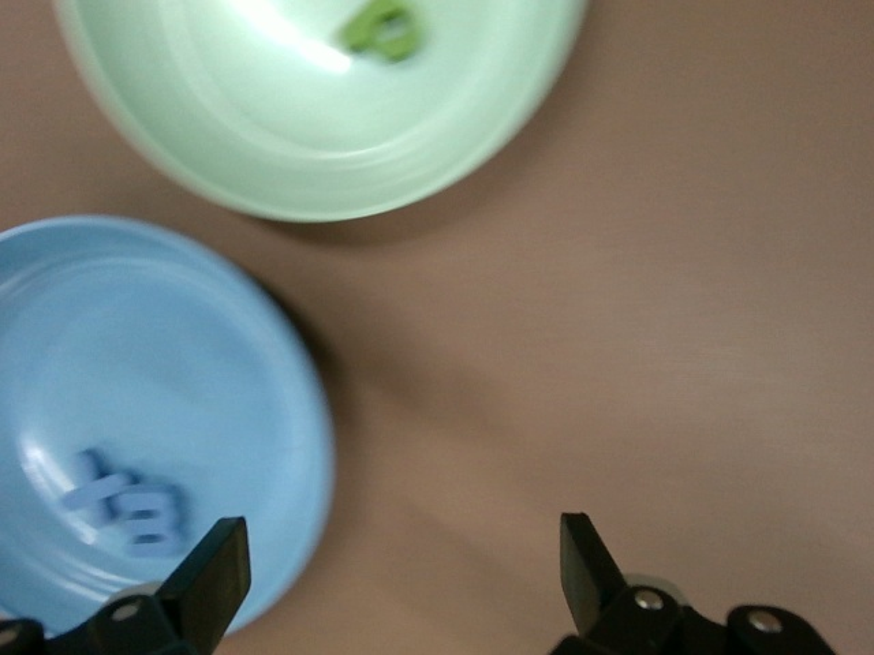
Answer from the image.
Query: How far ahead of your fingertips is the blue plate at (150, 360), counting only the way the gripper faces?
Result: 0.077 meters
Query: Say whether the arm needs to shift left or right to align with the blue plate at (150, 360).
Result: left
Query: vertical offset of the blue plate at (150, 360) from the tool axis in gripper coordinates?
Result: 0.037 meters up
